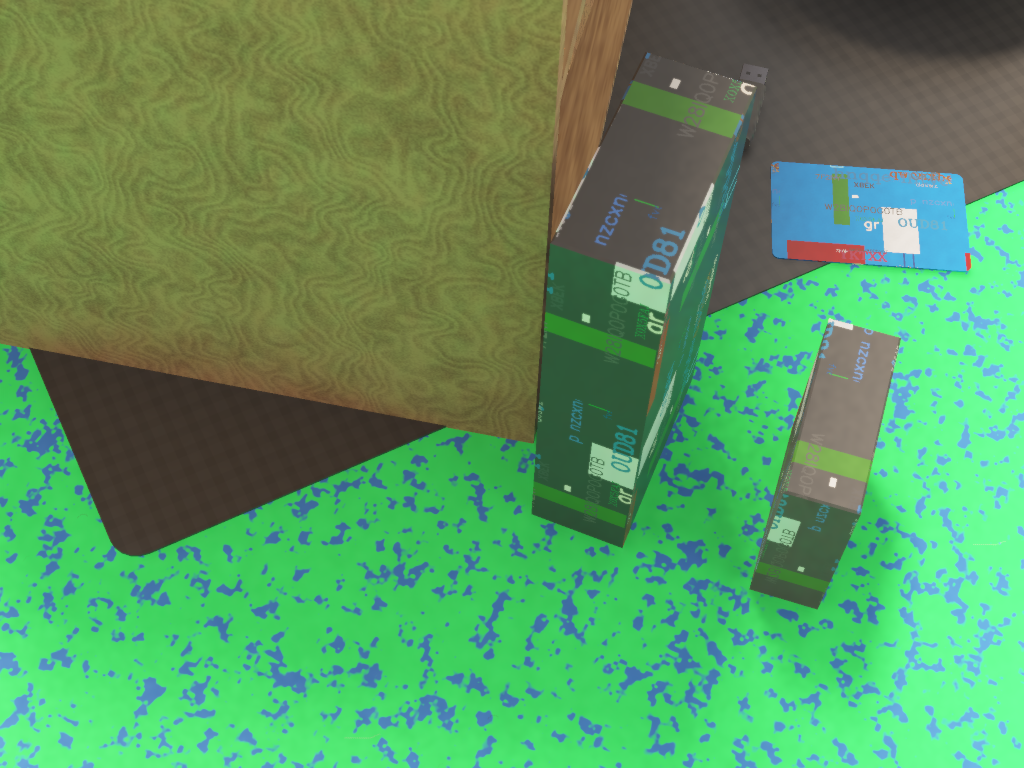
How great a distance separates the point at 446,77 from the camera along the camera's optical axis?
0.464 meters

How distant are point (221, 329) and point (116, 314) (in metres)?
0.043

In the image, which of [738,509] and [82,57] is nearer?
[82,57]

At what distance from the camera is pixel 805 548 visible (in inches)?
22.13

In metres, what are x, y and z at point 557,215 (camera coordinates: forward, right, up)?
(0.684, 0.020, 0.073)

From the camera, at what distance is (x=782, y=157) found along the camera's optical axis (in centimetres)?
71.4

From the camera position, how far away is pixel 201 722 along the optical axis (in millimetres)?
570

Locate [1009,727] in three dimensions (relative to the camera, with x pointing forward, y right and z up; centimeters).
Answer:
(57.6, 18.1, -12.5)

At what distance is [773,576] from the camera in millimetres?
587

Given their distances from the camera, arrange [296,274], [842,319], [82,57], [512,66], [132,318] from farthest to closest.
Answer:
1. [842,319]
2. [132,318]
3. [296,274]
4. [82,57]
5. [512,66]

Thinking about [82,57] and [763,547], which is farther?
[763,547]

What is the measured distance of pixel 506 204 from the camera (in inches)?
20.01

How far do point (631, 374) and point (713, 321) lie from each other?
16.9 centimetres

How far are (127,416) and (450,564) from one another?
0.478ft

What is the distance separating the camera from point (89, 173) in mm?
540

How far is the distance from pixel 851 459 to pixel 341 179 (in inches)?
7.76

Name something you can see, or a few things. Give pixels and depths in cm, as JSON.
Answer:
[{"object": "card", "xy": [869, 217], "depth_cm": 69.6}]

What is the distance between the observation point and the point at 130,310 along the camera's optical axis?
0.611 metres
